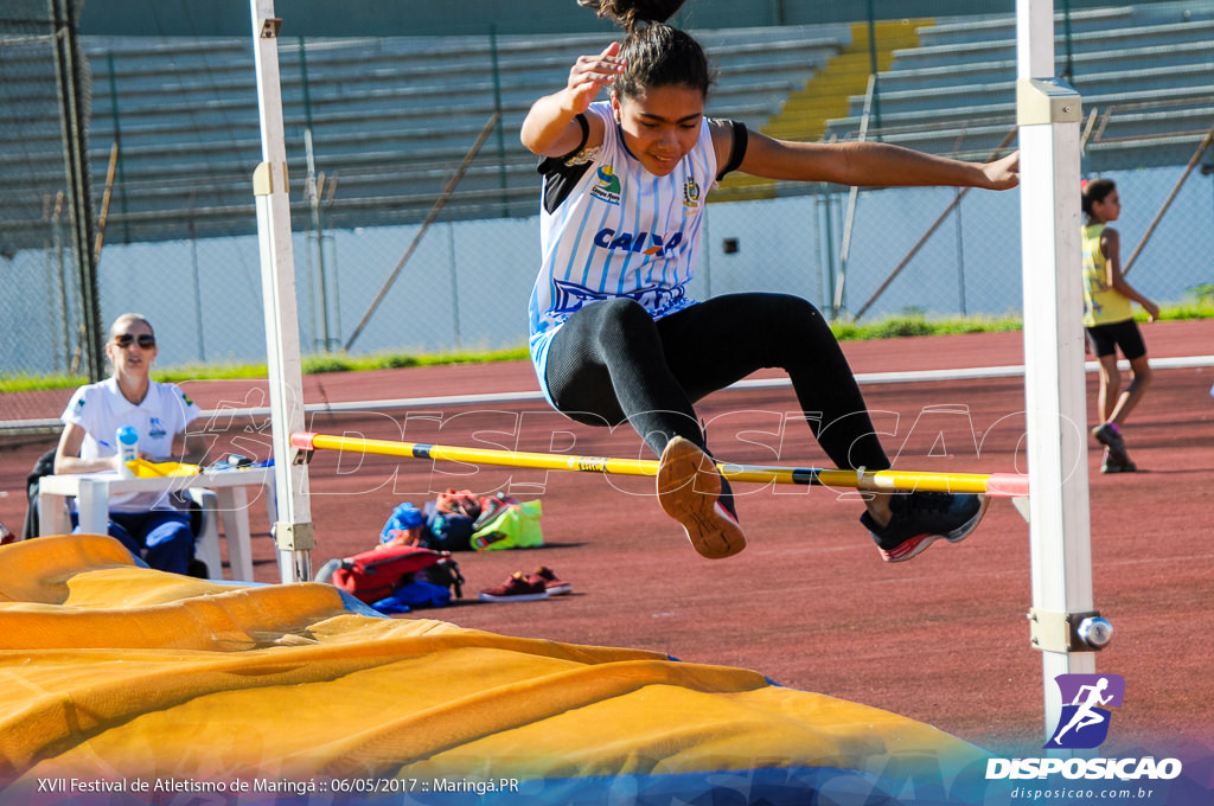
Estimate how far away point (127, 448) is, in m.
9.047
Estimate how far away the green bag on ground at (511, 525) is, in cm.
1192.2
